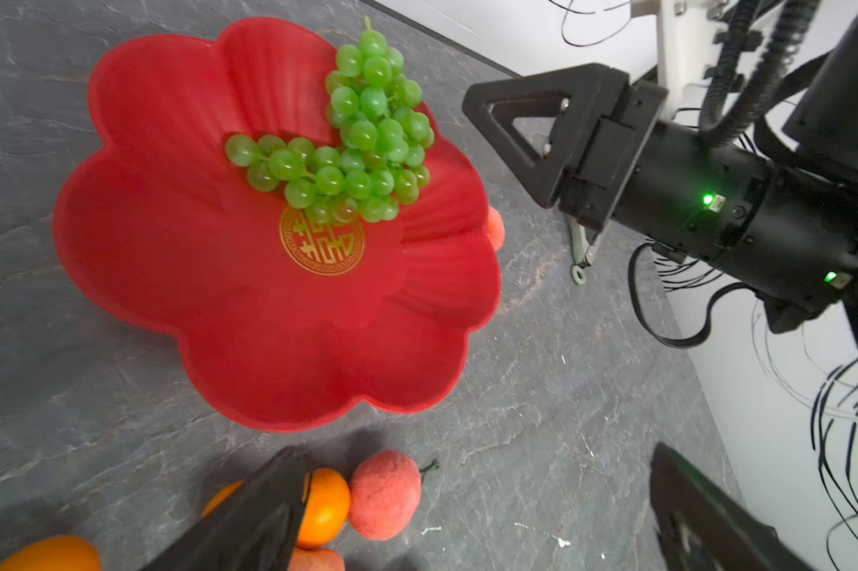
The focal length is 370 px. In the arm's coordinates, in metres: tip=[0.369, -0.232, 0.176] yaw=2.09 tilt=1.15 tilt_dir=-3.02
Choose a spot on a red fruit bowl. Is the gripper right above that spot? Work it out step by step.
Red fruit bowl: at (314, 320)
Where the gripper would land: (283, 473)
Offset right in the image ~ -0.002 m
Offset up in the image ~ 0.082 m
Image right, in the arm's axes = (cos(yaw), sin(yaw)) = (cos(2.09), sin(2.09)) = (-0.496, 0.868)
Image up, in the arm's axes = (-sin(yaw), cos(yaw)) = (-0.868, -0.496)
Move = offset right * image right + offset up * image up = -0.002 * (-0.496, 0.868) + 0.082 * (-0.868, -0.496) = (-0.070, -0.042) m
Goal = tip + move = (0.369, -0.232) + (-0.070, -0.042) = (0.299, -0.274) m
Distance to move = sqrt((-0.070)**2 + (-0.042)**2) = 0.082 m
Lined up (within 0.02 m)? 0.082 >= 0.02, so no
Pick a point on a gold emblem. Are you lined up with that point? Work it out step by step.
Gold emblem: at (325, 249)
Where the gripper would land: (283, 473)
Offset right in the image ~ -0.005 m (as if seen from straight overhead; perspective puts the point's pixel right of the landing spot)
Offset up in the image ~ 0.131 m
Image right, in the arm's axes = (cos(yaw), sin(yaw)) = (cos(2.09), sin(2.09)) = (-0.496, 0.868)
Image up, in the arm's axes = (-sin(yaw), cos(yaw)) = (-0.868, -0.496)
Move = offset right * image right + offset up * image up = -0.005 * (-0.496, 0.868) + 0.131 * (-0.868, -0.496) = (-0.111, -0.069) m
Goal = tip + move = (0.369, -0.232) + (-0.111, -0.069) = (0.258, -0.301) m
Distance to move = sqrt((-0.111)**2 + (-0.069)**2) = 0.131 m
Lined up (within 0.02 m)? 0.131 >= 0.02, so no
